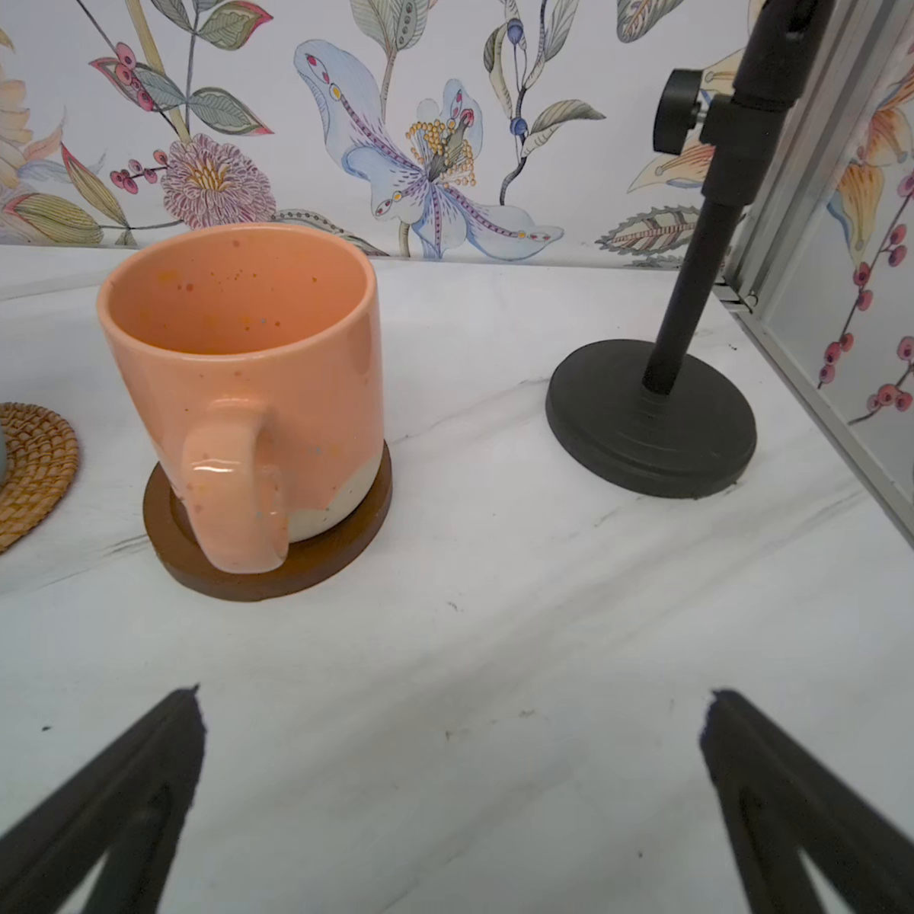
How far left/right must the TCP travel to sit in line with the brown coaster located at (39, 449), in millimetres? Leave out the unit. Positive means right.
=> -200
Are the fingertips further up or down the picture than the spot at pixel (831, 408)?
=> down
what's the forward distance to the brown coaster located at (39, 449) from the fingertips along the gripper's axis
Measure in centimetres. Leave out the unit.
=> 15.3
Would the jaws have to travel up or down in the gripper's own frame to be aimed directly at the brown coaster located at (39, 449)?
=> down
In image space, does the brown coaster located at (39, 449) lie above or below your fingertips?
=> above
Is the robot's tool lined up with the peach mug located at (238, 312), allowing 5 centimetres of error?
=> no
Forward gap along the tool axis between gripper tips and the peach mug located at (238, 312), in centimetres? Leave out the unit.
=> 15.4
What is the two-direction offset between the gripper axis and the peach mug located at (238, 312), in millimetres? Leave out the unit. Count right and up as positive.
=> (-93, 35)
